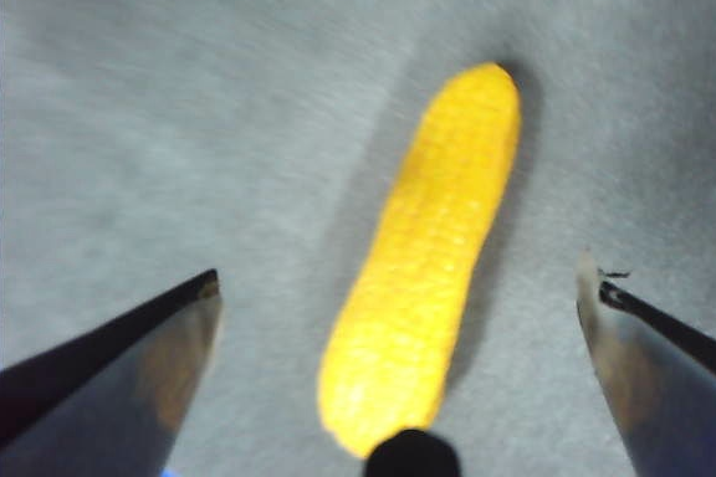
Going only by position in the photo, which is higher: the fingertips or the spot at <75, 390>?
The fingertips.
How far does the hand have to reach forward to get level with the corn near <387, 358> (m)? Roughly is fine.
About 0.03m.
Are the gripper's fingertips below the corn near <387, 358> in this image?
No.
